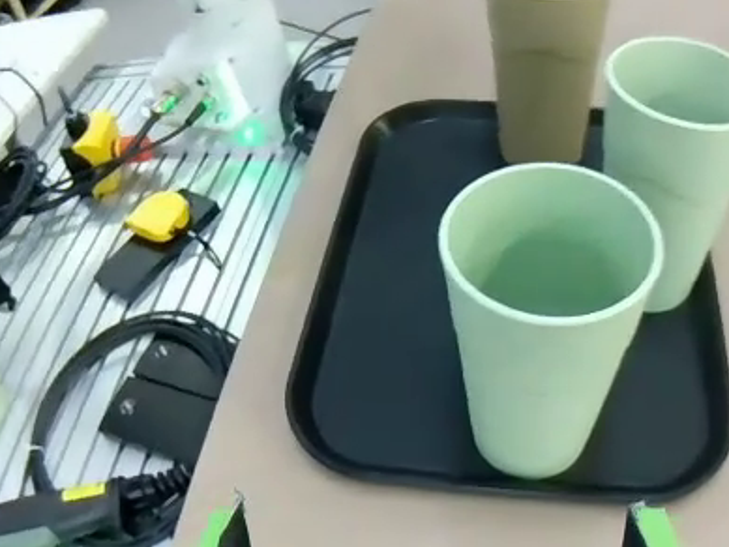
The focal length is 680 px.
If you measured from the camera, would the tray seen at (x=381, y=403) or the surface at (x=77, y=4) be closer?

tray seen at (x=381, y=403)

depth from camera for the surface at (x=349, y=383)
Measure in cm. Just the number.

40.6

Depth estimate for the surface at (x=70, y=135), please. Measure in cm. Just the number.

75.9

